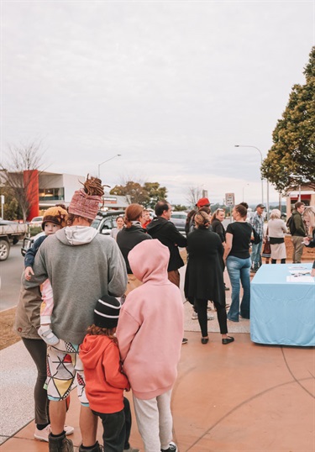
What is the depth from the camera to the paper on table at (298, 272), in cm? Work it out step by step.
Edge pixels: (289, 273), (310, 272)
Actual size parallel to the image plane ~ 30.6 cm
Size in the image = sqrt((310 - 289)**2 + (273 - 272)**2) = 21 px
Focal length ~ 390 px
Distance = focal length * actual size / size in the image = 390 * 30.6 / 21 = 568.3 cm
